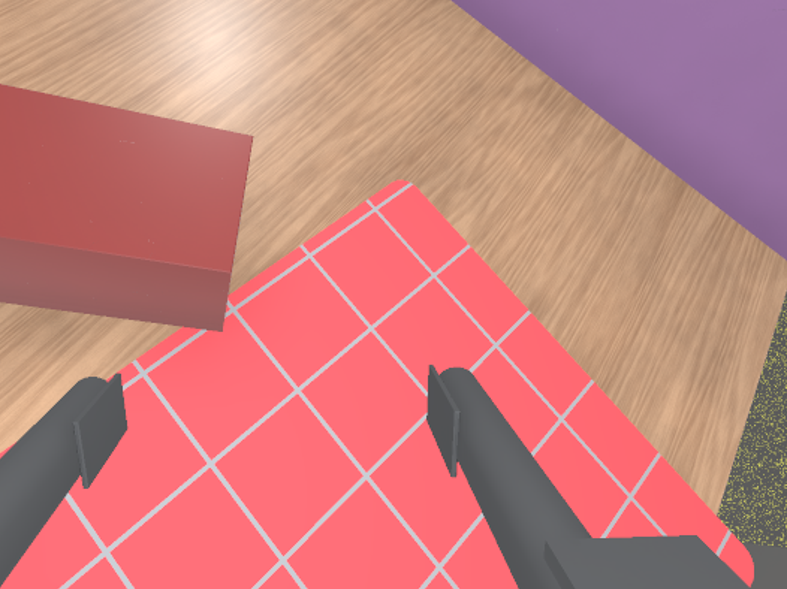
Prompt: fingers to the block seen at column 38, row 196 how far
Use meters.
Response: 0.101 m

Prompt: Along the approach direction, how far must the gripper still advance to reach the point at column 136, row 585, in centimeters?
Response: 4.2 cm

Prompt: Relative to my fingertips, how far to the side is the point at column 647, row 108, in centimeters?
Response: right by 22.9 cm

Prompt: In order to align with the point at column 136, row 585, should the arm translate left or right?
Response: left

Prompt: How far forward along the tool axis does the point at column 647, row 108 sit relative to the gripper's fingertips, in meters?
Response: 0.223 m

